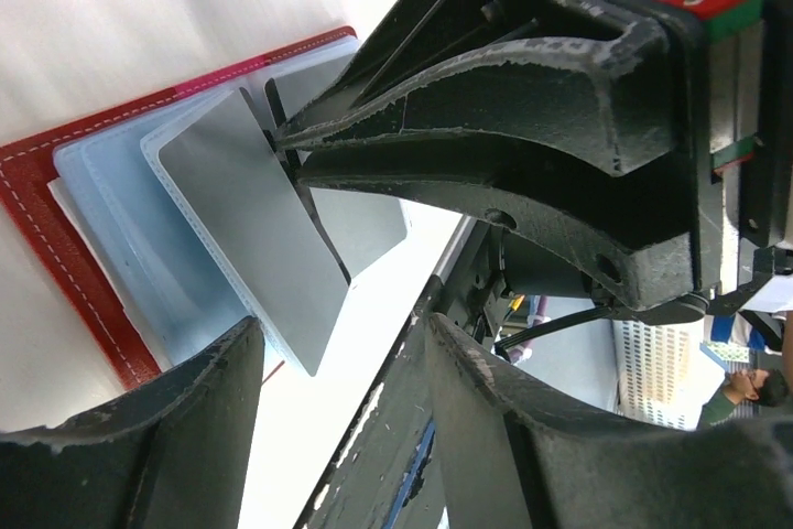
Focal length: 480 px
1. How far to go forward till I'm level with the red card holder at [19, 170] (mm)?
About 11 millimetres, forward only.
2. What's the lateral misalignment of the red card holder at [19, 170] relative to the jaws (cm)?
8 centimetres to the left to line up with the red card holder at [19, 170].
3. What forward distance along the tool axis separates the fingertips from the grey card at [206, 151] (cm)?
3 centimetres ahead.
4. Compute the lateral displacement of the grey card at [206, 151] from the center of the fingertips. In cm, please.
Roughly 4 centimetres to the left.
